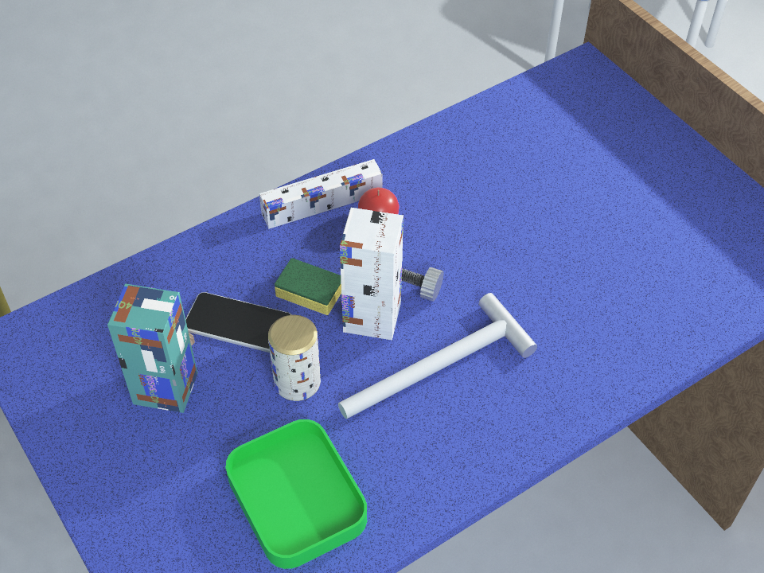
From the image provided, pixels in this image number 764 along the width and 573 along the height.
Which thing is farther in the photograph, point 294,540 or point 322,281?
point 322,281

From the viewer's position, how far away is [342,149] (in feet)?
10.251

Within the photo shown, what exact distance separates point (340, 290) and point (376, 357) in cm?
12.7

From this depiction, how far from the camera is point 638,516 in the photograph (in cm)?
243.2

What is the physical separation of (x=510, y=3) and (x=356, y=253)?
225.6 centimetres

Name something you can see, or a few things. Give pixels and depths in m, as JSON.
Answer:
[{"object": "box", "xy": [153, 347], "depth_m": 1.431}]

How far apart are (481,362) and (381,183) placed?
361mm

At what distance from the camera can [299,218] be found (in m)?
1.772

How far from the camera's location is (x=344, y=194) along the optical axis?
1773mm

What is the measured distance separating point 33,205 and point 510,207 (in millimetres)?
1656

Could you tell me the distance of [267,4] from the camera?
3.521 metres

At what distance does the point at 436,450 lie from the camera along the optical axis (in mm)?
1516

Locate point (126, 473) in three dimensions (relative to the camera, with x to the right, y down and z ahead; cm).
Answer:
(-34.2, 25.2, 149.2)

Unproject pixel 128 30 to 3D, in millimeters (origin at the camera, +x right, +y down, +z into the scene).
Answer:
(-784, -791, 3438)

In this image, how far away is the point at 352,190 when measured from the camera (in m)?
1.773

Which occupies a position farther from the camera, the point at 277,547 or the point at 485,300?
the point at 485,300

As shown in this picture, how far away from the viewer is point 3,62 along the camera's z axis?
3.344 meters
